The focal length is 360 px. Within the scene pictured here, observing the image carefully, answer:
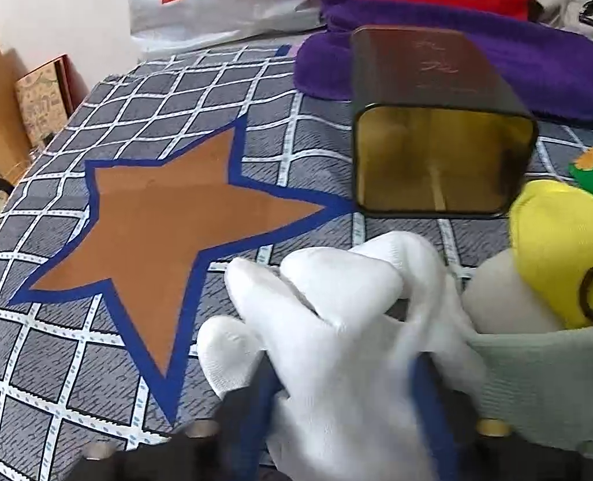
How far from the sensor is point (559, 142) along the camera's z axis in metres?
0.20

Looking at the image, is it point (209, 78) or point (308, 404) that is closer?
point (308, 404)

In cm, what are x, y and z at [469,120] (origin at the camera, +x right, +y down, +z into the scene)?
(6.6, -4.9, 12.2)

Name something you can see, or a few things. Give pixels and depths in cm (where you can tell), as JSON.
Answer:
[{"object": "green sock", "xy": [565, 383], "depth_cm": 7.8}, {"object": "purple towel", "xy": [525, 55], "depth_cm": 29.7}, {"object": "grey checked bed cover", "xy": [34, 390]}, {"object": "white glove", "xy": [345, 332], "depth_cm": 10.0}, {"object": "yellow pouch", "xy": [582, 251], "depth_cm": 8.1}, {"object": "dark tin", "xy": [432, 124], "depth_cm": 12.7}]

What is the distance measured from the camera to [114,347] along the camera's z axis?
0.14 m

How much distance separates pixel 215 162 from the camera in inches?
8.35

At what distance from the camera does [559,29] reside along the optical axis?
30.1 centimetres

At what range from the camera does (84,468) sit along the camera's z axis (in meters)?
0.06

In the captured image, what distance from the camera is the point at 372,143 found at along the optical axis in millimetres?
139

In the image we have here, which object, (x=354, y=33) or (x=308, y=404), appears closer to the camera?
(x=308, y=404)

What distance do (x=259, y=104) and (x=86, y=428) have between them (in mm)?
234

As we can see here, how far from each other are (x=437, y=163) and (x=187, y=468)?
142mm

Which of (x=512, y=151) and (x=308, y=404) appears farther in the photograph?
(x=512, y=151)

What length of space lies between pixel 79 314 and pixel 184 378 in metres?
0.07

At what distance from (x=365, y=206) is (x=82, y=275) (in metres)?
0.15

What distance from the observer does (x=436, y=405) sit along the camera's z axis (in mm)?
77

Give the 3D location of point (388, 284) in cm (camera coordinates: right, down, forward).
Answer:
(2.9, 1.4, 10.8)

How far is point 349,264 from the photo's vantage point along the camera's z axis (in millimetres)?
115
